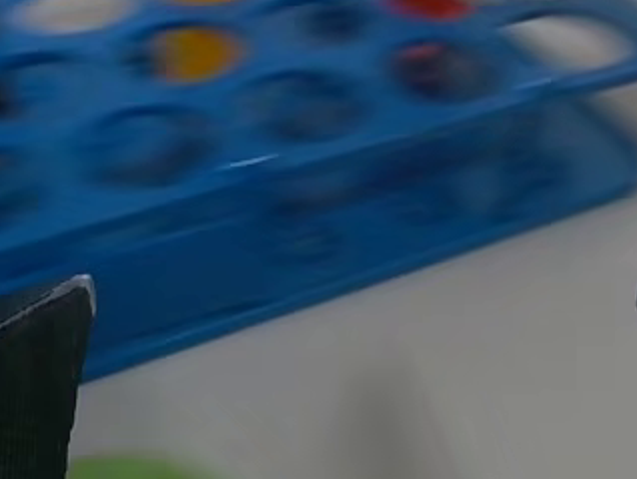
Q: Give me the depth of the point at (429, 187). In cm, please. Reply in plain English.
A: From the viewpoint of this photo, the point at (429, 187) is 21.7 centimeters away.
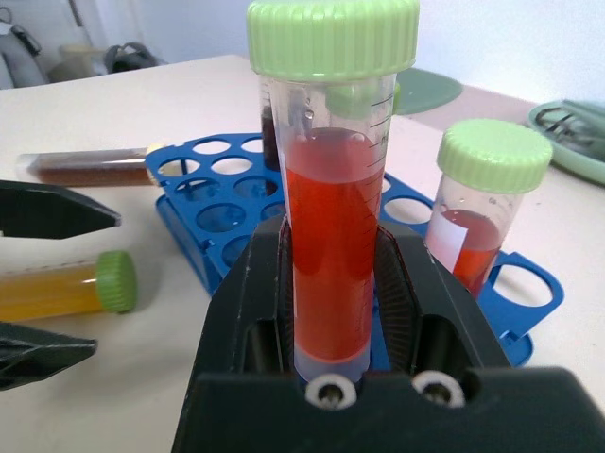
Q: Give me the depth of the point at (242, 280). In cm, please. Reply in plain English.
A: From the viewpoint of this photo, the point at (242, 280) is 7.5 centimeters away.
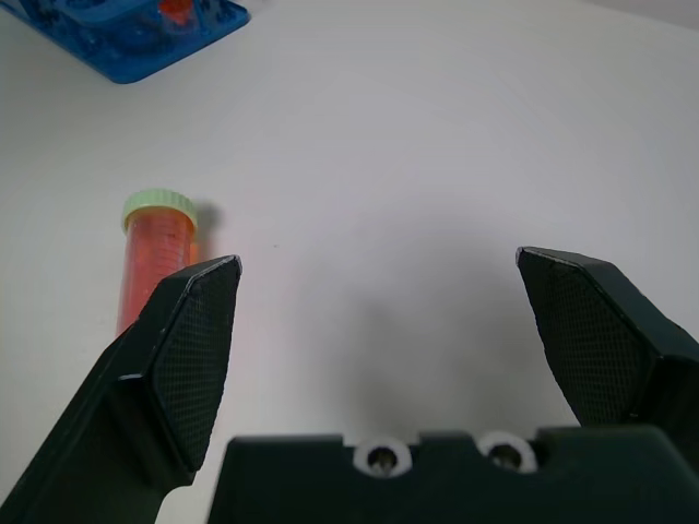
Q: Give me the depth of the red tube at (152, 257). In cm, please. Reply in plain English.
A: From the viewpoint of this photo, the red tube at (152, 257) is 18.7 centimeters away.
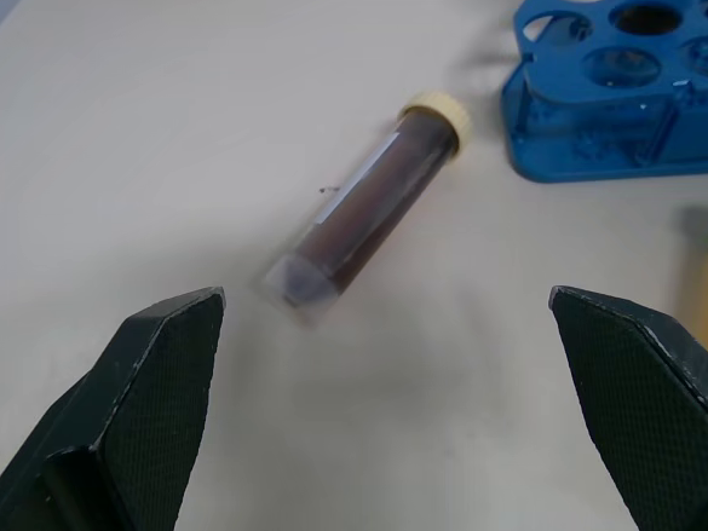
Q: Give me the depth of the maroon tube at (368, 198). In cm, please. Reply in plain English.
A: From the viewpoint of this photo, the maroon tube at (368, 198) is 19.1 centimeters away.
